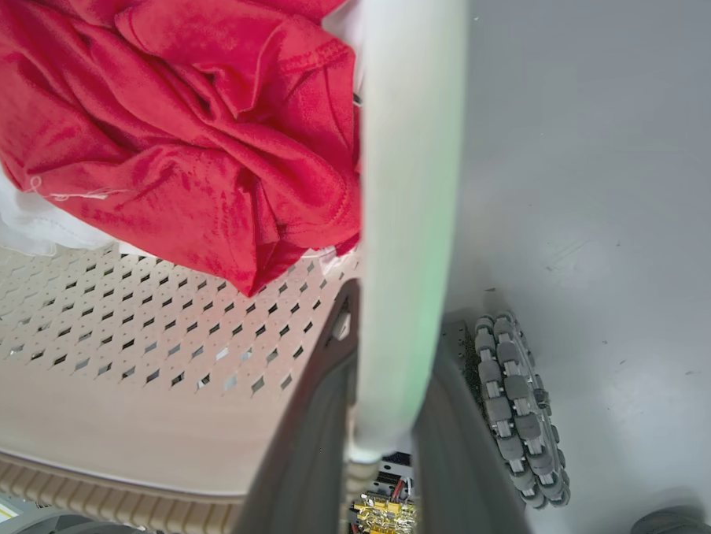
what is distance of point <671, 318> to the camera
Use centimeters. Answer in JSON.
Answer: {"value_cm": 39.6}
Tell me the distance between the camera and point <182, 108>. Use centimeters. Answer in JSON.
Answer: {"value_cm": 15.9}
How long would a straight line from point <147, 197> to point <621, 291> be in centimeters? Answer in JSON.
Answer: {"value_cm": 43.8}
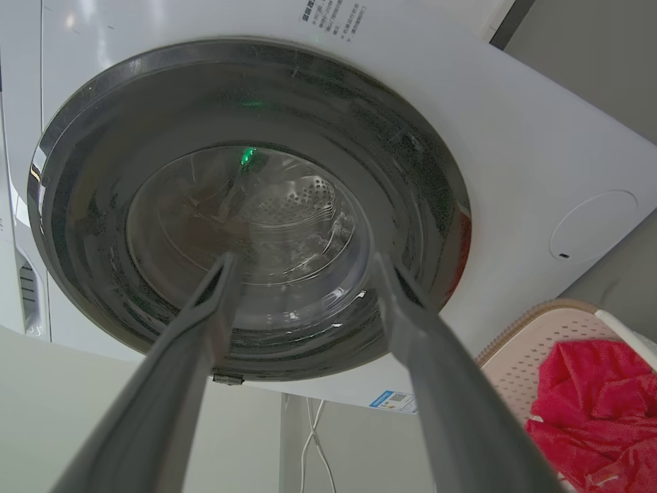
what is distance of point <104, 312> to the camera
Use centimeters. Answer in JSON.
Answer: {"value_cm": 42.6}
Tell me the distance between the camera and point <571, 185>. Use centimeters. Answer in JSON.
Answer: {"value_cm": 41.0}
How long would a straight line from point <375, 439> to point <160, 285> be in centimeters? Answer in JSON.
Answer: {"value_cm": 73.7}
